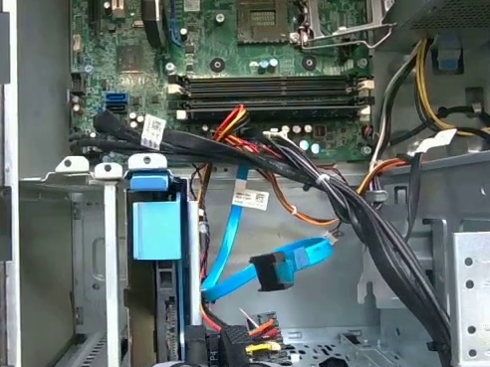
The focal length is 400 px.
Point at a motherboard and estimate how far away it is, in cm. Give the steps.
Pixel: (185, 34)
Endpoints: (71, 53), (370, 55)
Apparent span = sqrt((370 - 71)^2 + (55 - 53)^2) = 299 px
Physical span: about 24.6 cm
Distance = focal length * physical span / apparent span = 400 * 24.6 / 299 = 32.9 cm
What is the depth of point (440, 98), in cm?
33.2
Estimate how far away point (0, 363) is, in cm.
16.6
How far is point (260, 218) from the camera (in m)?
0.337
